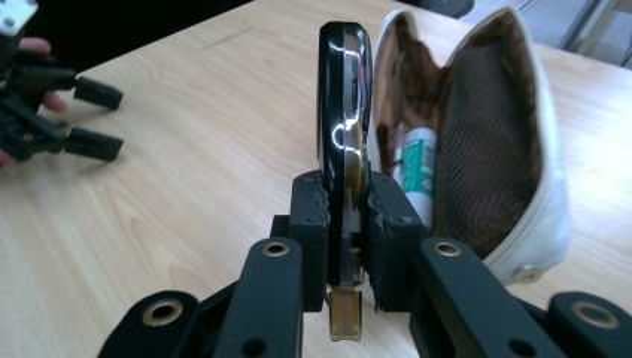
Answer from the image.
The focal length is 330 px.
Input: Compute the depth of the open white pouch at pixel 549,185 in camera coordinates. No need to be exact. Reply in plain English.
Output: The picture puts the open white pouch at pixel 549,185 at a depth of 5 in.
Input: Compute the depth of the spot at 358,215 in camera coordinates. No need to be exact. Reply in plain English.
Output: The picture puts the spot at 358,215 at a depth of 3 in.
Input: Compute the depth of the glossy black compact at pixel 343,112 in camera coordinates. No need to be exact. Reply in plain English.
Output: The picture puts the glossy black compact at pixel 343,112 at a depth of 3 in.
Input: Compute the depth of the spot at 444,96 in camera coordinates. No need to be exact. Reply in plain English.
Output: The picture puts the spot at 444,96 at a depth of 11 in.
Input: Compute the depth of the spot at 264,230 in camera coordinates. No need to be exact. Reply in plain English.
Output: The picture puts the spot at 264,230 at a depth of 10 in.
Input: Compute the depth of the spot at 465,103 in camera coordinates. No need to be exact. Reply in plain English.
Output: The picture puts the spot at 465,103 at a depth of 9 in.
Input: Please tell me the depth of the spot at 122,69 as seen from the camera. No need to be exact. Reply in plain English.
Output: From the lens, the spot at 122,69 is about 16 in away.
